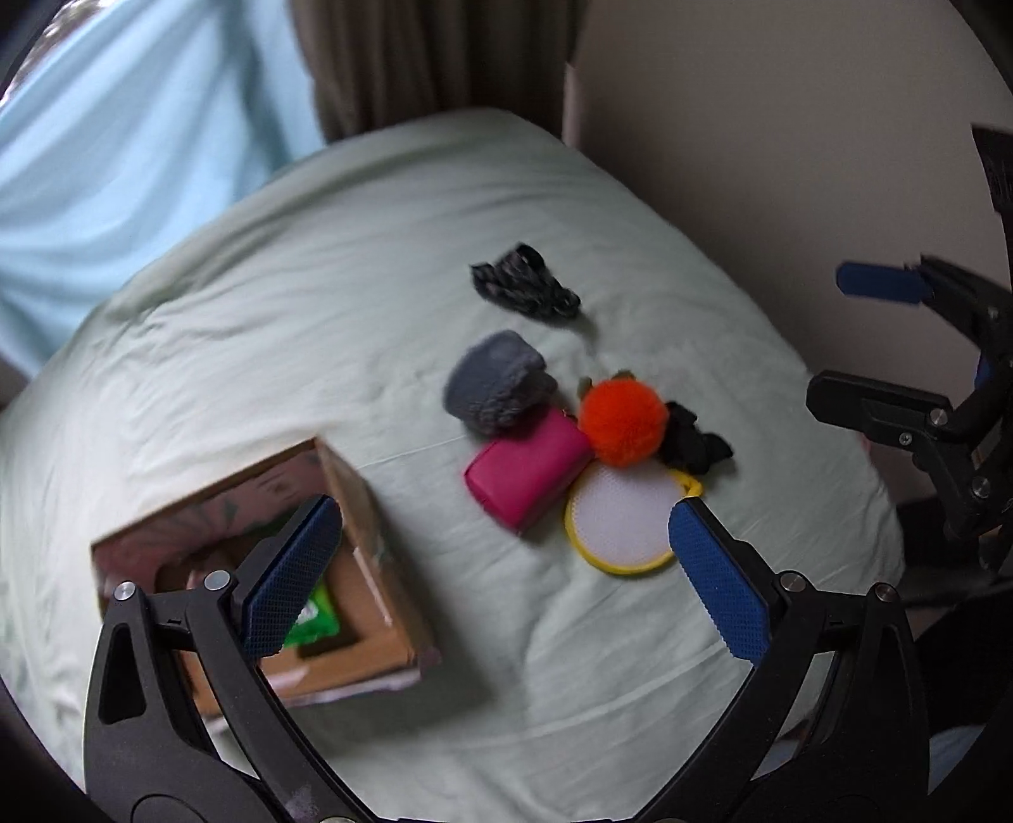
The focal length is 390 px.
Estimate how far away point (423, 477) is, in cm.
32.8
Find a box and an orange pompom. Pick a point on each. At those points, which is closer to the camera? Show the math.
Box: pixel (381, 647), depth ≈ 21.2 cm
Orange pompom: pixel (624, 418), depth ≈ 28.9 cm
Compare the depths: 21.2 < 28.9
Closer: box
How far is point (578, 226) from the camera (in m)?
0.477
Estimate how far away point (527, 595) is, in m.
0.281
